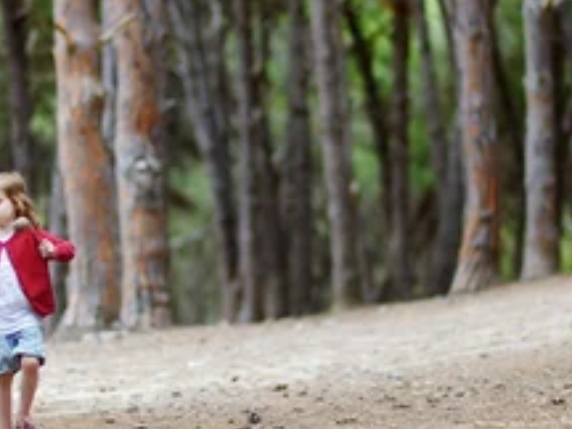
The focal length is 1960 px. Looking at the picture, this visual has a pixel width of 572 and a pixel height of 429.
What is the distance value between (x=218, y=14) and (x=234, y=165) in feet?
31.9

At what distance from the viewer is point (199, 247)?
42307 mm

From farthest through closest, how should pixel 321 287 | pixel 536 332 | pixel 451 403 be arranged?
pixel 321 287 > pixel 536 332 > pixel 451 403

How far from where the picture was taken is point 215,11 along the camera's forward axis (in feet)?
102

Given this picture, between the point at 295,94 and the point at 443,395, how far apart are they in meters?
17.8

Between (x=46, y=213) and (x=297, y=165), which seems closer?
(x=297, y=165)

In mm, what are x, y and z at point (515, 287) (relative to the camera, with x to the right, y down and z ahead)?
(2413, 767, 20643)

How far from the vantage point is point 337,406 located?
1081 centimetres

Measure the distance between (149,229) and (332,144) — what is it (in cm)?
559

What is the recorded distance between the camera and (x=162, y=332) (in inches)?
749

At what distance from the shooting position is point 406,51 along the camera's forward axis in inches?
1188

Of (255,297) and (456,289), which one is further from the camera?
(255,297)

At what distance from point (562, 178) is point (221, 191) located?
24.8 feet

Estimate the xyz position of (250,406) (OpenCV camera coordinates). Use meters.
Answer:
(-0.21, 1.10, 11.25)

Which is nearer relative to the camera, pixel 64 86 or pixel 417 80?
pixel 64 86

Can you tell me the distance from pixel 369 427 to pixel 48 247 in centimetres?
175

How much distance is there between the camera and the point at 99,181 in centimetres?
1950

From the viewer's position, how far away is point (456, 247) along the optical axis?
3022 centimetres

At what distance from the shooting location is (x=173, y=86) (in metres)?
39.2

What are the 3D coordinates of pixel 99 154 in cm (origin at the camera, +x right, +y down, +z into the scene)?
(-186, -59, 1949)

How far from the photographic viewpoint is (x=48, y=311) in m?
9.39

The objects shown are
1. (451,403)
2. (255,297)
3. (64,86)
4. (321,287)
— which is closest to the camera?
(451,403)

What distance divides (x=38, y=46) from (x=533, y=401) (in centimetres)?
2512
